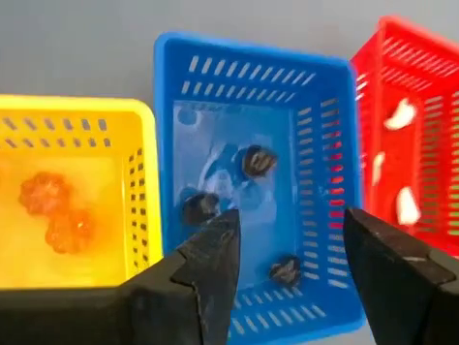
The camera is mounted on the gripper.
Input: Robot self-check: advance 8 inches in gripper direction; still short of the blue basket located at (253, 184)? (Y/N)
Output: N
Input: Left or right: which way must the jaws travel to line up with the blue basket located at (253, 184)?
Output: left
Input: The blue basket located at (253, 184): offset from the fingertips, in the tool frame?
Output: left: 0.6 inches; down: 1.0 inches; forward: 4.0 inches
